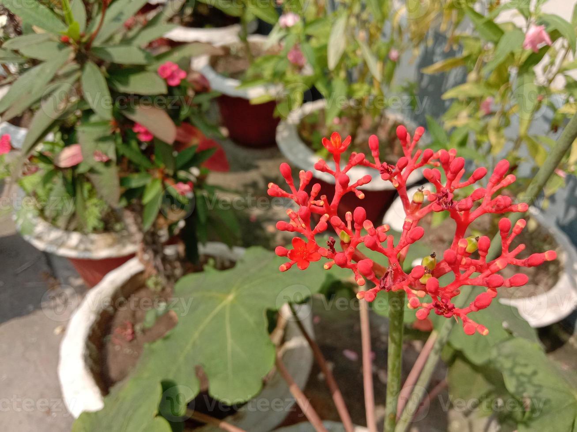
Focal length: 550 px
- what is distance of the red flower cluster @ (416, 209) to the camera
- About 0.266 m from the camera.
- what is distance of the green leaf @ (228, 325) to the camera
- About 0.371 m from the camera.
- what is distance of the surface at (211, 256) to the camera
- About 0.510 m from the camera.
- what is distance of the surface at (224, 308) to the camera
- About 0.380 m from the camera.
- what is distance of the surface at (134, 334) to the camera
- About 0.478 m from the camera.
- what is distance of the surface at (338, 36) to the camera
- About 0.503 m from the camera.
